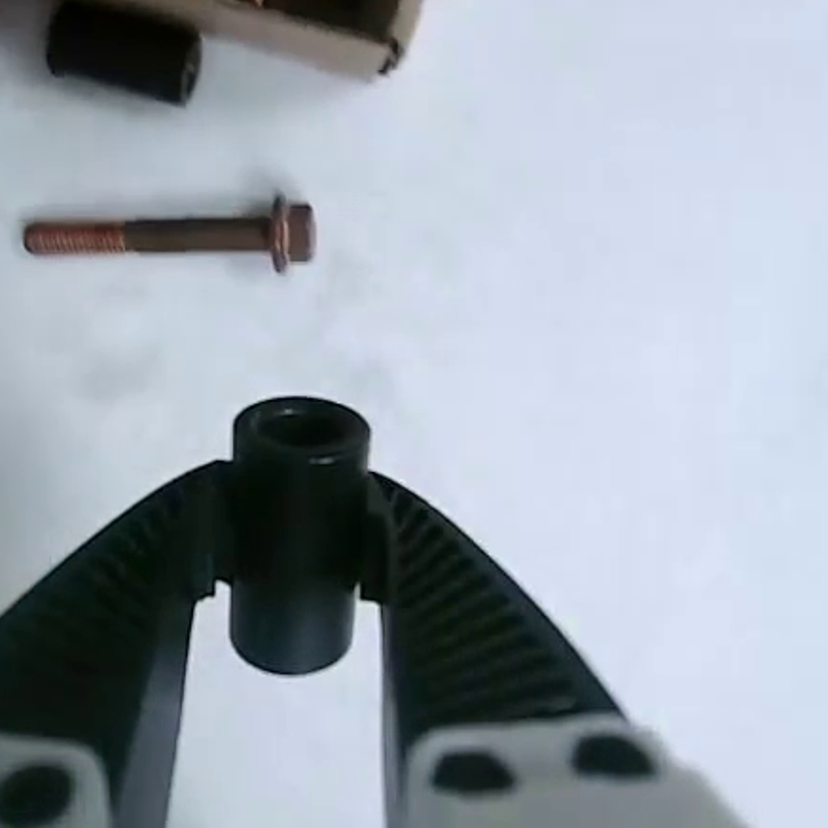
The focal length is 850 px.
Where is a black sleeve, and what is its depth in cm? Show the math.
Location: (296, 556)
Endpoints: (293, 675), (307, 399)
Size in the image = sqrt((307 - 293)^2 + (675 - 399)^2) = 276 px
True size ≈ 4.3 cm
Depth = focal length * true size / size in the image = 850 * 4.3 / 276 = 13.2 cm
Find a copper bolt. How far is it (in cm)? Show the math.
Location: (165, 235)
Endpoints: (23, 234), (315, 234)
Size in the image = 315 - 23 = 292 px
True size ≈ 7.5 cm
Depth = focal length * true size / size in the image = 850 * 7.5 / 292 = 21.8 cm
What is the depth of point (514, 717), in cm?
8.3
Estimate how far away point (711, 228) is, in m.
0.224
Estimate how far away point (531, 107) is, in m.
0.217
